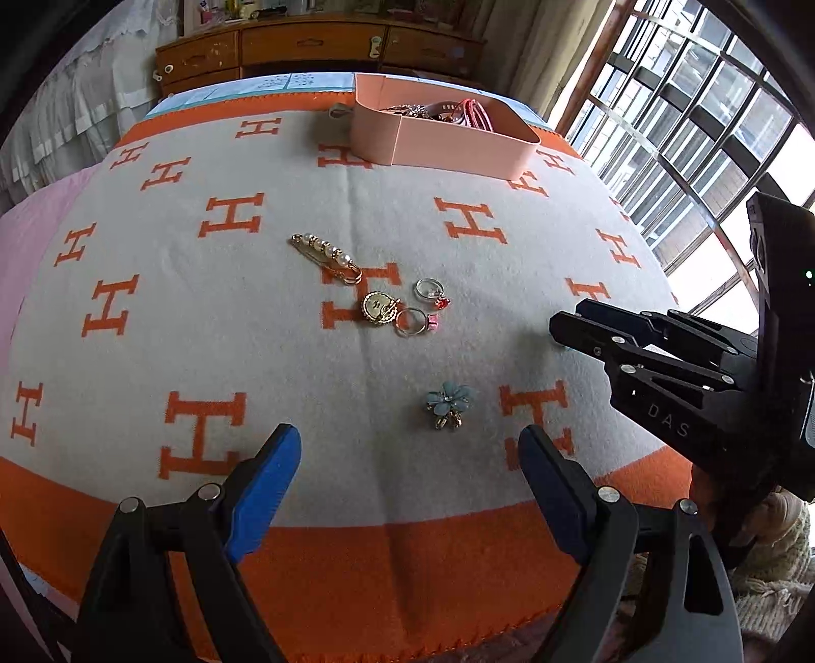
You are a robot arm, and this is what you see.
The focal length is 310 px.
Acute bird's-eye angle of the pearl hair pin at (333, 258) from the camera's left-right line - 36°
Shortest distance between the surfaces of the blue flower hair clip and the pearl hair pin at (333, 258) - 7 cm
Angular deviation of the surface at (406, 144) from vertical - 1°
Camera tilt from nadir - 31°
